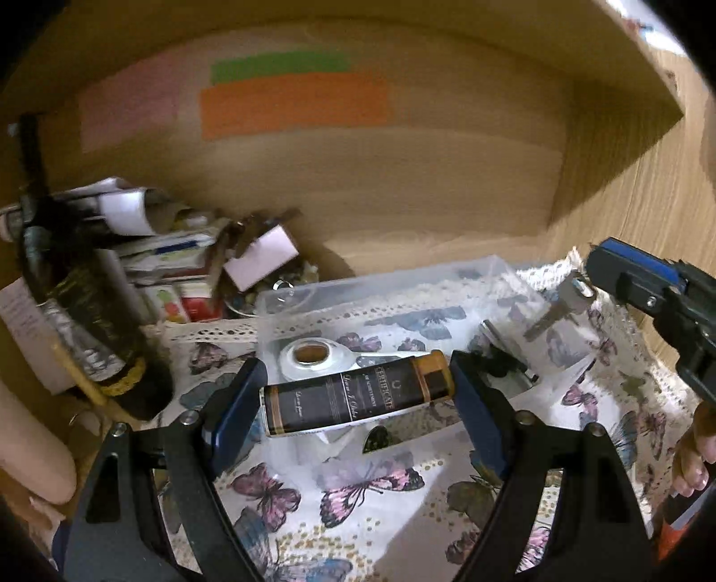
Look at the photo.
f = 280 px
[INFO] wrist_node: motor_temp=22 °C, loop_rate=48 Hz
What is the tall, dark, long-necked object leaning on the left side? A dark glass bottle
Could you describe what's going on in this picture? A black gripper is holding a dark cylindrical item with an orange-brown end over a clear plastic container that has a few small things inside. The container sits on a cloth printed with butterflies, inside a wooden shelf or cubby. A dark bottle and a pile of papers and small items are on the left, and part of a hand and another black tool show on the right.
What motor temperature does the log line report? The log line reports a motor temperature of 22 °C.
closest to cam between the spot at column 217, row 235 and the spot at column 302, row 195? The spot at column 217, row 235
